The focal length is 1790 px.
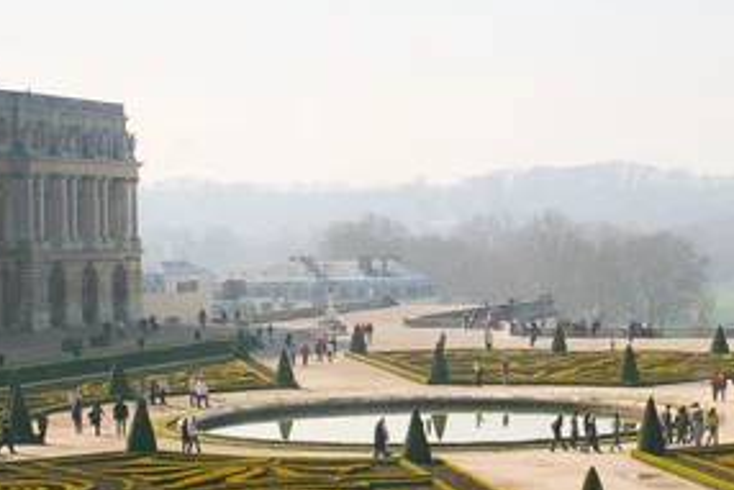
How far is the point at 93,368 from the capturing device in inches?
2962

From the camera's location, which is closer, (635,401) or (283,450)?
(283,450)

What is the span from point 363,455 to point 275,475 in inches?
264

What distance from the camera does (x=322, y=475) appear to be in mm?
44127

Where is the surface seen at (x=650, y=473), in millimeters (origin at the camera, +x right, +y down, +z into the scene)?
(7305, 5887, 45842)

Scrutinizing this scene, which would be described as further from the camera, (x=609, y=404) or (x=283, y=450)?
(x=609, y=404)

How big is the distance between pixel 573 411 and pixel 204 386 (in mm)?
12949

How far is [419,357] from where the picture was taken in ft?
262

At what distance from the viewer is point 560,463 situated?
157ft

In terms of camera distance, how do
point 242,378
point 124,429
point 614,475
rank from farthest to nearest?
point 242,378 → point 124,429 → point 614,475

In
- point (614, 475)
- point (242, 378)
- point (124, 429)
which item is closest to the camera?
point (614, 475)

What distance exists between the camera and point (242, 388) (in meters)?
69.0

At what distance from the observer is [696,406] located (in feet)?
173

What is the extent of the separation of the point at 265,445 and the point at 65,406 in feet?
45.9

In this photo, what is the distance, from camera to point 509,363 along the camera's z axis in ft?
251

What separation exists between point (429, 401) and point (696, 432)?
15.3 m

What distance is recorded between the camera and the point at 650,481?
44413 mm

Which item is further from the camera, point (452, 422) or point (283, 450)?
point (452, 422)

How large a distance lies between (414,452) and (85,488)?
8.84m

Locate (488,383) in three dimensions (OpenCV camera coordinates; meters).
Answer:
(4.81, 5.47, 70.43)

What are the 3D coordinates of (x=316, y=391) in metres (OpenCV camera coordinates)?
(-1.89, 5.54, 67.90)

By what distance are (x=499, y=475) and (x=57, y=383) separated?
30456 mm

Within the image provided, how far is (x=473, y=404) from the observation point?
64720mm
